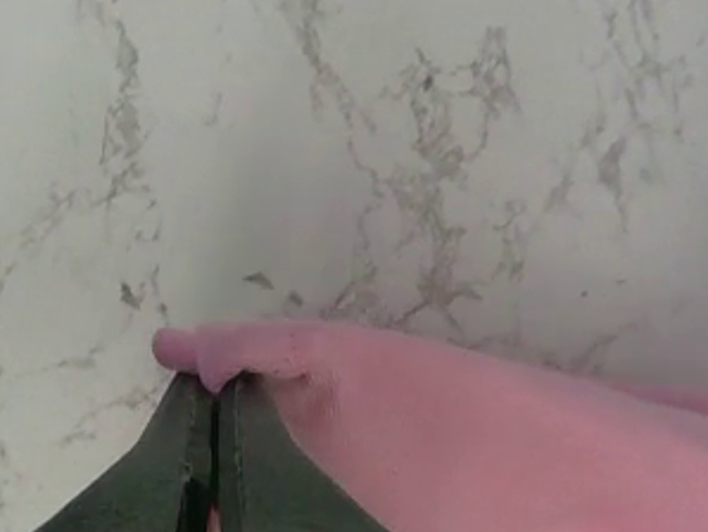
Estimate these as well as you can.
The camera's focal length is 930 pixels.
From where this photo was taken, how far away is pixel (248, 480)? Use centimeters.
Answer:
9.9 centimeters
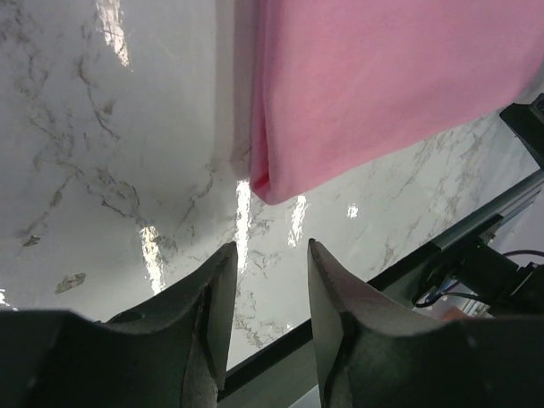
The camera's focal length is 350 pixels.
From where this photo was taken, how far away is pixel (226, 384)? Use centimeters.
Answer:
26.3 centimeters
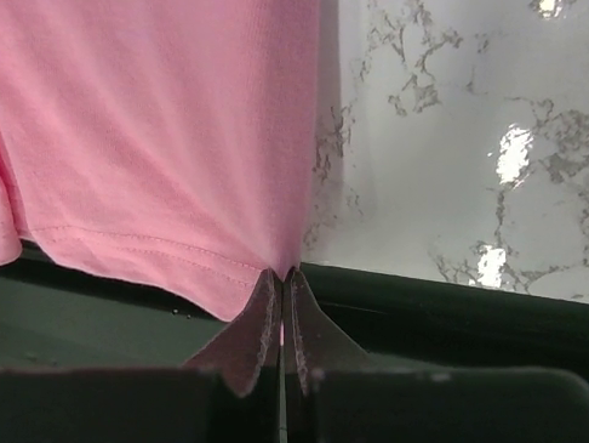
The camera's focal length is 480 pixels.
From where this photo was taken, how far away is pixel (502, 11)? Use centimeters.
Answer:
10.2 centimeters
